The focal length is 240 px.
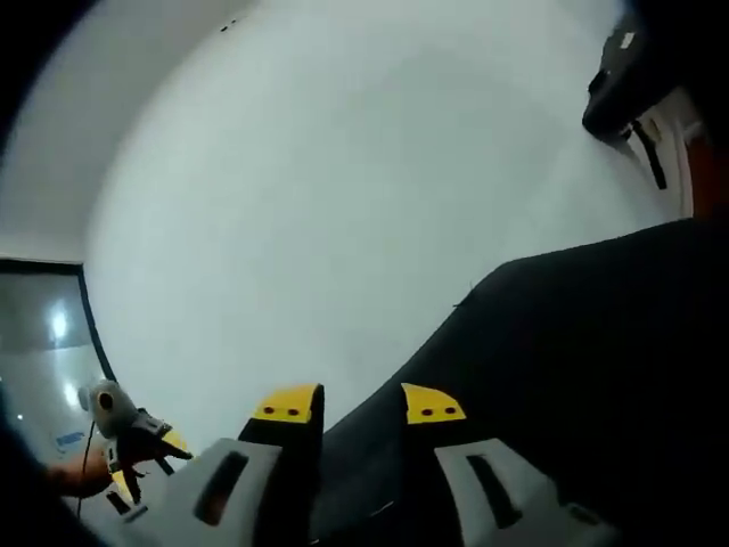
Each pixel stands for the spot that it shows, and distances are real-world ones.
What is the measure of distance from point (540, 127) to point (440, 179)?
32.9 centimetres

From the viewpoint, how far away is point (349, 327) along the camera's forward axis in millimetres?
439

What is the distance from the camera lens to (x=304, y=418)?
0.07m

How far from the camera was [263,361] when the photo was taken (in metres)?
0.47

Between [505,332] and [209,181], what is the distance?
69.5 centimetres

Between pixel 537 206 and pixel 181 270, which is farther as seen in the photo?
pixel 181 270

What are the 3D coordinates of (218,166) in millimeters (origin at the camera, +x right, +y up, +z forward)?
(-385, 279, 505)

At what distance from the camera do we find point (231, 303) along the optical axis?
48.2 cm

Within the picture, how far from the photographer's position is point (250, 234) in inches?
18.85

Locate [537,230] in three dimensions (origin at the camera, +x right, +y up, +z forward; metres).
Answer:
(0.347, 0.084, 0.385)

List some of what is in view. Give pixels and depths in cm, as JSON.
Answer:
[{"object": "white wall", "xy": [342, 205], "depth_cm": 44.6}]

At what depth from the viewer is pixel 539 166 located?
0.38 metres

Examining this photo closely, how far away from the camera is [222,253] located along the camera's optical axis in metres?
0.49

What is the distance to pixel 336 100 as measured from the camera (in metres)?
0.45

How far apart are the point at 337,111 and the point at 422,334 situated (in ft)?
1.66

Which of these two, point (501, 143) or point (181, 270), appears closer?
point (501, 143)

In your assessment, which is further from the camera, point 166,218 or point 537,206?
point 166,218

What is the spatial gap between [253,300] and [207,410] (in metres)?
0.40
